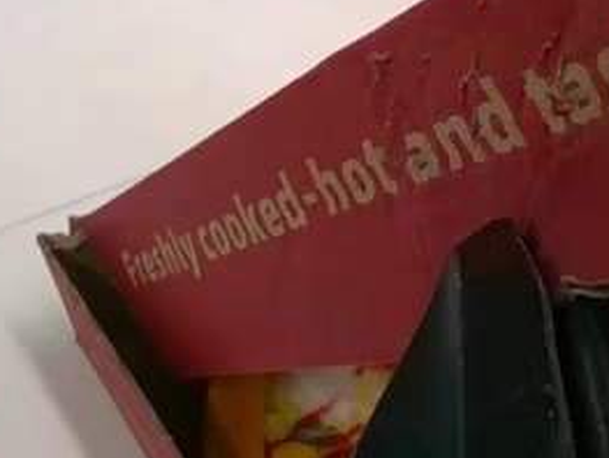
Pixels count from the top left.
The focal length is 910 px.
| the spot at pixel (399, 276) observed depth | 4.9 inches |
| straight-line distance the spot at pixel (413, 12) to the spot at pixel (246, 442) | 5.2 inches |
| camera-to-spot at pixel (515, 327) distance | 2.8 inches |
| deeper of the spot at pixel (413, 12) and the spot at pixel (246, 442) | the spot at pixel (246, 442) |
